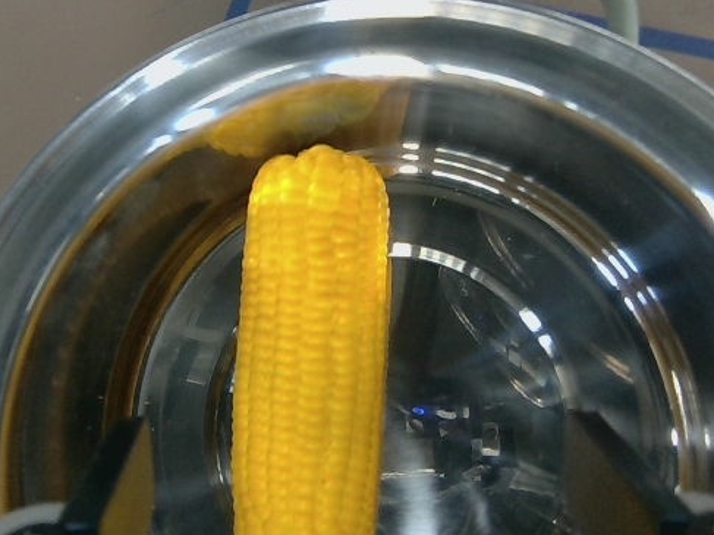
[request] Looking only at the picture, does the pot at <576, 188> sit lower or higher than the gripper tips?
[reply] In the picture, the pot at <576, 188> appears higher than the gripper tips.
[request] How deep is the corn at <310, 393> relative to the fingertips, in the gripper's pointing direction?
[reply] Close to 0.037 meters.
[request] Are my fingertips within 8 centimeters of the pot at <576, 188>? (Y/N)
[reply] N
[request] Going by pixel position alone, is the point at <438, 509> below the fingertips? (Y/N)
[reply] Y.
